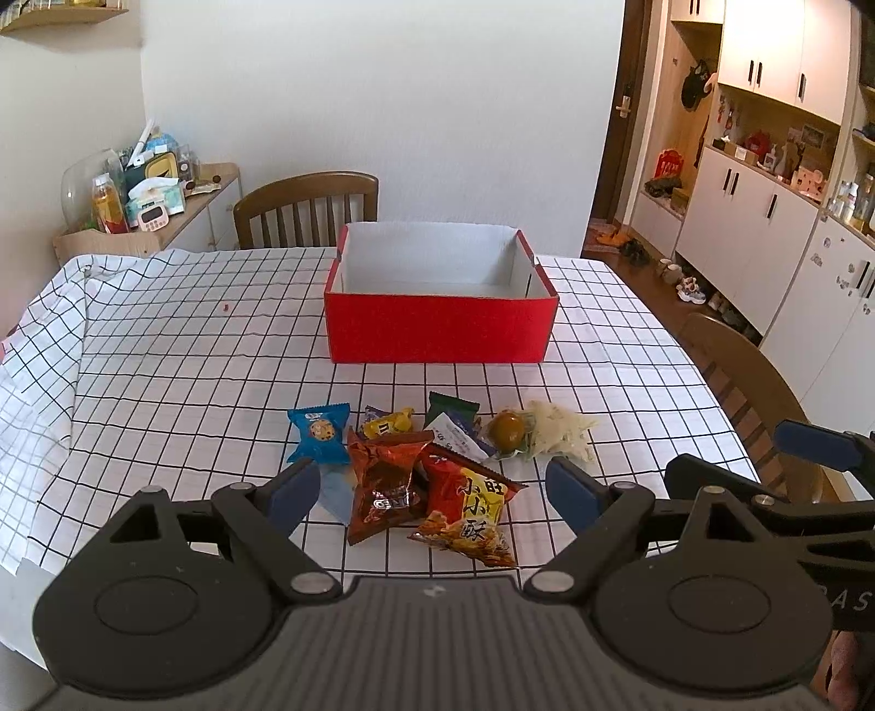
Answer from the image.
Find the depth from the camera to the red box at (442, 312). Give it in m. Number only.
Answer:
0.471
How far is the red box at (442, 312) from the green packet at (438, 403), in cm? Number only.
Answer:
11.1
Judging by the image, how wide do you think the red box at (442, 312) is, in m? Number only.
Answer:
0.281
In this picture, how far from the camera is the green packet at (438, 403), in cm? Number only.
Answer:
42.5
